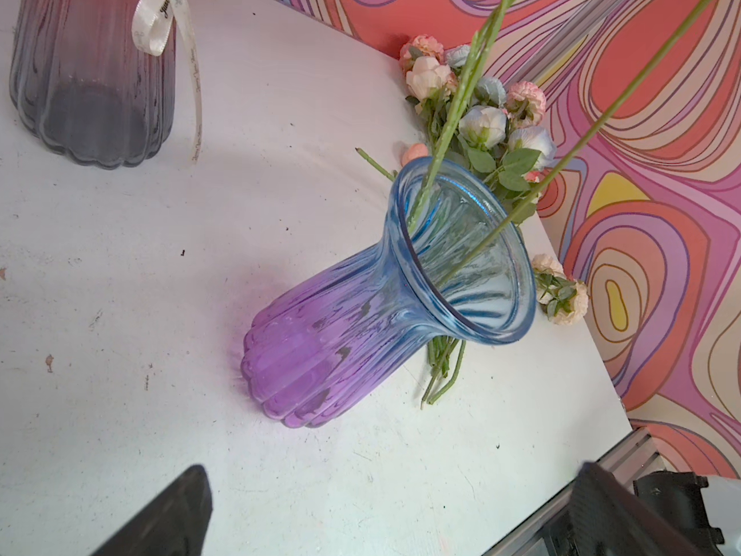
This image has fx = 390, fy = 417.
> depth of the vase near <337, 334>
23.6 centimeters
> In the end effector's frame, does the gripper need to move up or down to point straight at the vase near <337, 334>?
Down
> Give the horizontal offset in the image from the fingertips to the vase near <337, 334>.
Left by 3.1 centimeters
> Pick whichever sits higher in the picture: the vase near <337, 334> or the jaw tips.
The vase near <337, 334>
